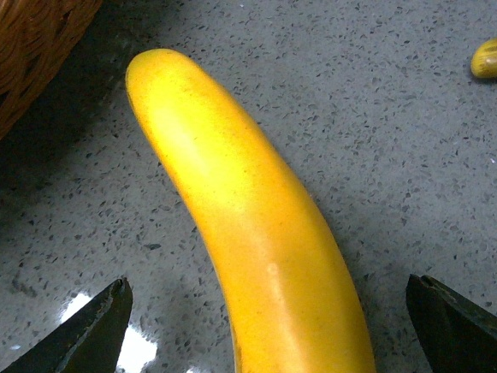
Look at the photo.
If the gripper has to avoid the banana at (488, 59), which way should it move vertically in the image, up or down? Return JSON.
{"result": "down"}
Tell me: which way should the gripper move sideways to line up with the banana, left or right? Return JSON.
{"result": "right"}
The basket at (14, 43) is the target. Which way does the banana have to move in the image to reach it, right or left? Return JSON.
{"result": "left"}
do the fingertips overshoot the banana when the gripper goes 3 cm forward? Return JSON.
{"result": false}
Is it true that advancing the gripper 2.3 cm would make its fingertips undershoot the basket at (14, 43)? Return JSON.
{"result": true}
